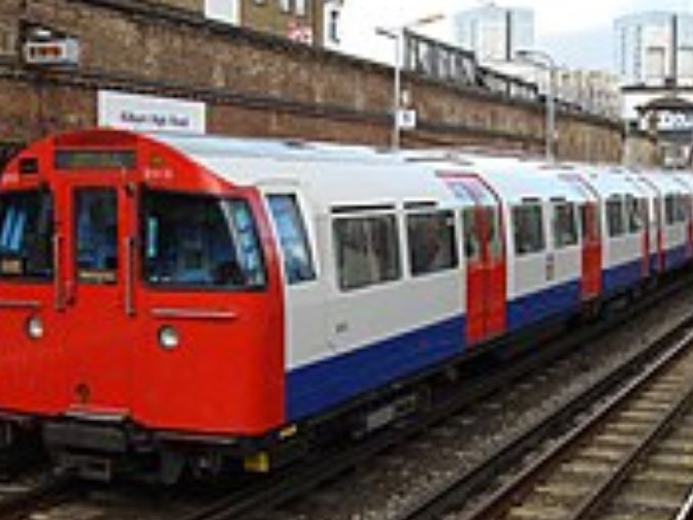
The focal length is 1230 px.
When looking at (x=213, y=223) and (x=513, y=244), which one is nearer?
(x=213, y=223)

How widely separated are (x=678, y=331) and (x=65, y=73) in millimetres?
10627

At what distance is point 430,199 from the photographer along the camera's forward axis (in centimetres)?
1219

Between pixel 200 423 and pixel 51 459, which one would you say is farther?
pixel 51 459

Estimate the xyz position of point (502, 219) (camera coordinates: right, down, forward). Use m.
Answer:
(1.85, -0.48, 14.49)

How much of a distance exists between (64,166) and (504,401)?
6606 mm

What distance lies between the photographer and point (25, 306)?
9.24 m

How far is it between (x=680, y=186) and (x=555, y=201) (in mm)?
12373

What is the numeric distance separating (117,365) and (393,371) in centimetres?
301

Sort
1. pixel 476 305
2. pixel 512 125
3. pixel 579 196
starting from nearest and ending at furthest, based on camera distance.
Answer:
pixel 476 305 → pixel 579 196 → pixel 512 125

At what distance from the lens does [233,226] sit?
8588 millimetres

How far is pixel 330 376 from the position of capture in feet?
31.8

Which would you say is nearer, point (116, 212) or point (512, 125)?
point (116, 212)

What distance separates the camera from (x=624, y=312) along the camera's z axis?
2216cm

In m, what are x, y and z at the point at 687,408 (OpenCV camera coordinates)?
(3.78, 1.64, 13.51)

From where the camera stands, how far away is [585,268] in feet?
60.6

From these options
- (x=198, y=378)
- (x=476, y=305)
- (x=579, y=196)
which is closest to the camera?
(x=198, y=378)

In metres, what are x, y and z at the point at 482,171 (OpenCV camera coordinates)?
(1.63, -1.06, 14.75)

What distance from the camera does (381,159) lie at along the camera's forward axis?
39.5 ft

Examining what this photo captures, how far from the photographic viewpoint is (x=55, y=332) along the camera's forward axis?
30.0 ft

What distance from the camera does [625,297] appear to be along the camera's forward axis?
2243cm

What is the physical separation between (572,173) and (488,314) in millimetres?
6048

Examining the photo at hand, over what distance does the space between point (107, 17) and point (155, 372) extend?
11.1 m
